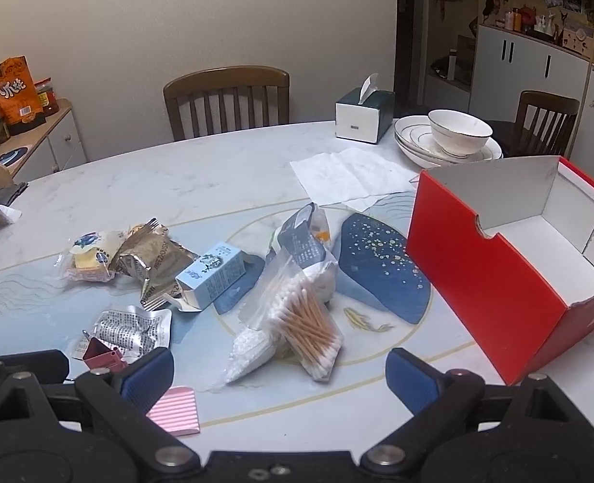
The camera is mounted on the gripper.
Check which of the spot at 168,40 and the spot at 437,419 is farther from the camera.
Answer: spot at 168,40
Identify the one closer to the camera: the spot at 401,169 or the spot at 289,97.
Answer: spot at 401,169
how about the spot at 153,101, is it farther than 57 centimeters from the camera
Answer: Yes
